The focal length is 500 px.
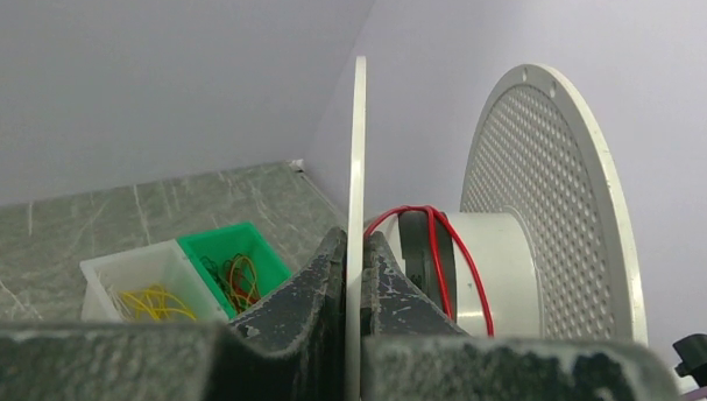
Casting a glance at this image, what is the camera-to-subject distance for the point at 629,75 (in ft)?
2.195

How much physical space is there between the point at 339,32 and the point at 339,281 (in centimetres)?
88.2

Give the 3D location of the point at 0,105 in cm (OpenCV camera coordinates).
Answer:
(-42.8, -11.6, 62.5)

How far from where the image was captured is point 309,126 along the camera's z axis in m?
1.068

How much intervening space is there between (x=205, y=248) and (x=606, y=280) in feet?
2.187

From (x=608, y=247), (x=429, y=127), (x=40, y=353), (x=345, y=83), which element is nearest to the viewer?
(x=40, y=353)

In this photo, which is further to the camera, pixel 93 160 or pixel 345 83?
pixel 345 83

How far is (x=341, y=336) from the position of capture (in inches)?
3.91

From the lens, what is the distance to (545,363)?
0.033m

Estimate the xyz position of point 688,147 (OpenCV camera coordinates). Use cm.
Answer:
(44.7, -7.0, 64.0)

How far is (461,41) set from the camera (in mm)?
827

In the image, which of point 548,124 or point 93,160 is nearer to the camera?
point 548,124

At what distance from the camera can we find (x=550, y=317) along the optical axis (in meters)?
0.155

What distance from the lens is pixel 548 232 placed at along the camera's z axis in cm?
15.9

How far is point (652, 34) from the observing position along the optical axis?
2.104ft

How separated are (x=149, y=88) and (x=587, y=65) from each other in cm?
64.0

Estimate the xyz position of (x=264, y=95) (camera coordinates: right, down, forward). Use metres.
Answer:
(-0.159, -0.191, 0.913)

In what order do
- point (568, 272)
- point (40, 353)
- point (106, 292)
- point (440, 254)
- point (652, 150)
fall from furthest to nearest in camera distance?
1. point (652, 150)
2. point (106, 292)
3. point (440, 254)
4. point (568, 272)
5. point (40, 353)

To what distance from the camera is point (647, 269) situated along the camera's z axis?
2.307ft

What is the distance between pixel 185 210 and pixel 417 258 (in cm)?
74.1

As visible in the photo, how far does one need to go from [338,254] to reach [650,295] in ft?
2.426

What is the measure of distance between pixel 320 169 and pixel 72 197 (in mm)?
484

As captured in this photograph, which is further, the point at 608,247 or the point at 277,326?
the point at 608,247
